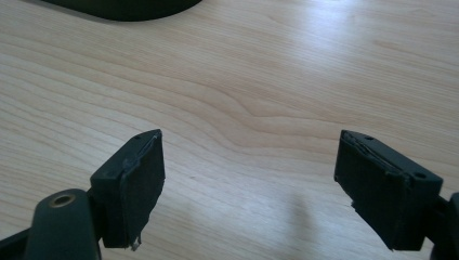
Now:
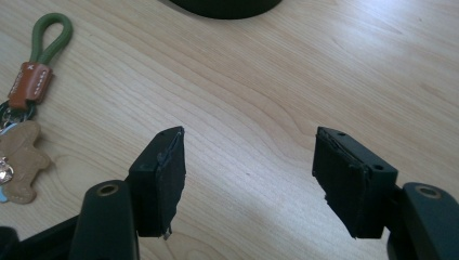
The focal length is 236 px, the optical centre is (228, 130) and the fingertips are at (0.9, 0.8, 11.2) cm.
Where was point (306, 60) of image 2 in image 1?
[244, 40]
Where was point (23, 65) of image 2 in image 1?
out of view
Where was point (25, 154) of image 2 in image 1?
out of view
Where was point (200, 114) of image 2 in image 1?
[126, 119]
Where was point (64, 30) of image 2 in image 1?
out of view
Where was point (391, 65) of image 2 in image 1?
[336, 29]
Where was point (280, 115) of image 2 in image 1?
[224, 101]
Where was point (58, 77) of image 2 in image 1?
out of view
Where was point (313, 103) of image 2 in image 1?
[260, 81]
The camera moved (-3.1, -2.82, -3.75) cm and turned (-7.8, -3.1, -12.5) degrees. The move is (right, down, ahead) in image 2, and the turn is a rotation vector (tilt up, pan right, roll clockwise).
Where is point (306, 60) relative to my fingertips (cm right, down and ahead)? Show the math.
Match in image 1: (244, 40)
Lens distortion: small
Without the rotation = (244, 40) rotated by (7.8, 3.1, 12.5) degrees = (282, 8)
Disparity in y = 8 - 60 = -52 px
Pixels from centre = 8 - 130 = -122 px
Depth = (focal length * move down - pixels from centre * move ahead) / disparity = (236 * (-2.82) - (-122) * (-3.75)) / (-52) = (-665.52 - 457.5) / (-52) = -1123.02 / (-52) = 21.6 cm
Right of the camera: about 7.2 cm
Down from the camera: about -6.5 cm
Offset = (right, down, depth) - fingertips = (7.2, -6.5, 21.6) - (0.9, 0.8, 11.2) = (6.3, -7.3, 10.4) cm
Between the fingers? no
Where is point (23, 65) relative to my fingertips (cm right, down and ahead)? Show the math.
Match in image 1: out of view, so can't triangulate
Depth by eye: about 19.0 cm
Right of the camera: about -16.7 cm
Down from the camera: about -5.3 cm
Offset = (right, down, depth) - fingertips = (-16.7, -5.3, 19.0) - (0.9, 0.8, 11.2) = (-17.6, -6.1, 7.8) cm
Between the fingers? no
